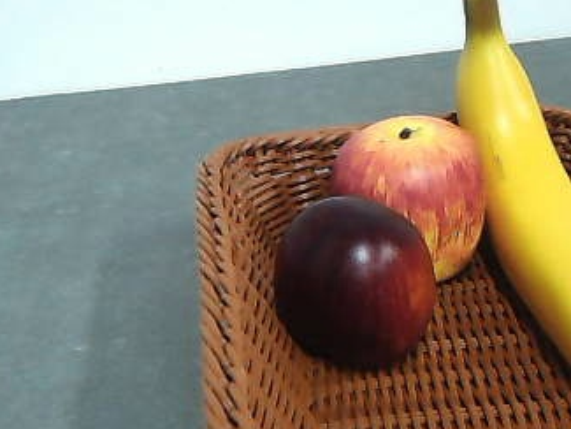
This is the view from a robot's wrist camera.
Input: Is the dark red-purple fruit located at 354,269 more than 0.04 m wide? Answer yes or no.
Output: yes
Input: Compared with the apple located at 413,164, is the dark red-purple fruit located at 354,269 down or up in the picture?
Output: down
